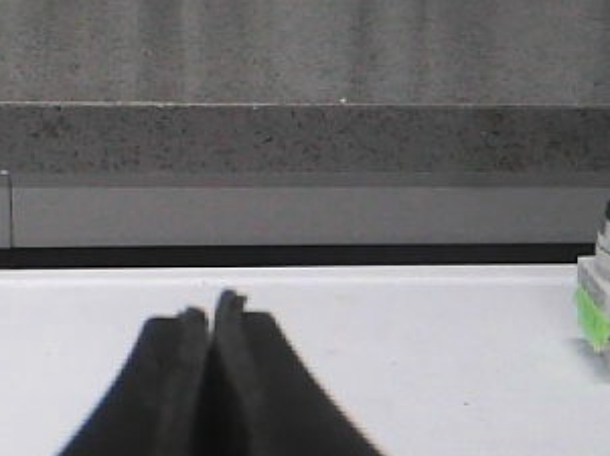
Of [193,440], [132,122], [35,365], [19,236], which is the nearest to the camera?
[193,440]

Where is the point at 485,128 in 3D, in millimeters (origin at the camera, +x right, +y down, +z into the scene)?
(93, -52, 527)

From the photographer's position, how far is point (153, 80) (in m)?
0.529

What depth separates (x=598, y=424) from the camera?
17.62 inches

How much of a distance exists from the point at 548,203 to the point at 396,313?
4.49 inches

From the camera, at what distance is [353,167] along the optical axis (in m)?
0.525

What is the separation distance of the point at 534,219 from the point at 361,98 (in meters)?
0.123

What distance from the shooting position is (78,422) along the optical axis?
1.361 feet

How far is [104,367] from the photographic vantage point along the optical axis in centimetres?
45.3

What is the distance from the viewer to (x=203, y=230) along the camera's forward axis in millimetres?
544

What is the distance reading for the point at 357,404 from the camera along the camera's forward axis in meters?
0.446

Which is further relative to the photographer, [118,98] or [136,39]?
[136,39]

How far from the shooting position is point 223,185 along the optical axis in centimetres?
53.0

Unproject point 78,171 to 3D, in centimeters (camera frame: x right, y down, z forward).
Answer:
(-11.6, -2.9, 50.2)

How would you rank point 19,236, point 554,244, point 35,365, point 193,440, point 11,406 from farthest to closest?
point 554,244 > point 19,236 > point 35,365 > point 11,406 > point 193,440

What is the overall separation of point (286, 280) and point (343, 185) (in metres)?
0.060

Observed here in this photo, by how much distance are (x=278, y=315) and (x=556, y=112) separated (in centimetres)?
17.8

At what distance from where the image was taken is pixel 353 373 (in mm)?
466

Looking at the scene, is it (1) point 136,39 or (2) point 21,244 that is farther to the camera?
(1) point 136,39

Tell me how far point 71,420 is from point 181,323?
0.315 m

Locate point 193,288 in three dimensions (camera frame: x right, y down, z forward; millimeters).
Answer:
(-59, 32, 522)

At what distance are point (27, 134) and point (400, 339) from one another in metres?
0.210

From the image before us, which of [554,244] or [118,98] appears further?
[554,244]
